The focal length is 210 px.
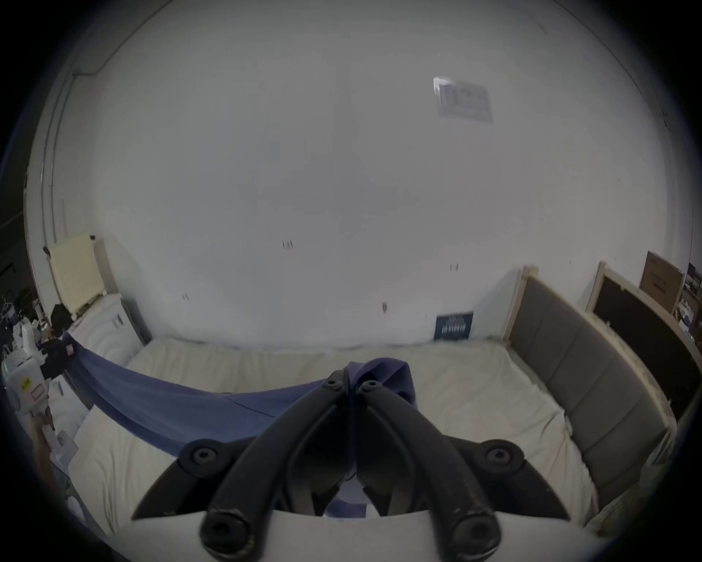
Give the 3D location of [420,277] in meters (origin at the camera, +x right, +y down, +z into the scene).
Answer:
(0.262, -0.012, 0.752)

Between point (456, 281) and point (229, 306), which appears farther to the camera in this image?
point (229, 306)

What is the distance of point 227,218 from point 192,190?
22.7 cm

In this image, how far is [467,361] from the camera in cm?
67.7

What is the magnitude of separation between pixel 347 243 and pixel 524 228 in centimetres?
72.8

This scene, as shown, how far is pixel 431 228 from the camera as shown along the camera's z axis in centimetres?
67.6

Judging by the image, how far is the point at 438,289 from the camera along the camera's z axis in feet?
2.514

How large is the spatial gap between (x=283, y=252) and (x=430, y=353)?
27.07 inches

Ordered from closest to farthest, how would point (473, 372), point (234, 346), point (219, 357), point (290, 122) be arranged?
1. point (290, 122)
2. point (473, 372)
3. point (219, 357)
4. point (234, 346)

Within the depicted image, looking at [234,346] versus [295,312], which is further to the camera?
[234,346]

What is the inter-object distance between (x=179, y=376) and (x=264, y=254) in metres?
0.690

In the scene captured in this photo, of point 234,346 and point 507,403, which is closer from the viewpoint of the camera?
point 507,403

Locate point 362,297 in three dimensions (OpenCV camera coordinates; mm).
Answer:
(45, 63, 793)

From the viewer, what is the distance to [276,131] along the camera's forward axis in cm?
56.1

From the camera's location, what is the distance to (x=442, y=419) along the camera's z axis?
1.588ft

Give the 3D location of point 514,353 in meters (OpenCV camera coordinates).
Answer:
(0.658, 0.291, 0.636)

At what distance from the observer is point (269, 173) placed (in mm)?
623

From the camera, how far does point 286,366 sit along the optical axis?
0.765 metres

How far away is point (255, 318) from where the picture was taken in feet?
2.818

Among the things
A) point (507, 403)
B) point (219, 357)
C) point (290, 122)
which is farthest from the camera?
point (219, 357)

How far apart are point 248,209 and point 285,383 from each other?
2.135 ft

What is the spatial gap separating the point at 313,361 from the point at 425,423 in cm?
79.2

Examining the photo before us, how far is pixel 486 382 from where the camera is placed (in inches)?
21.89
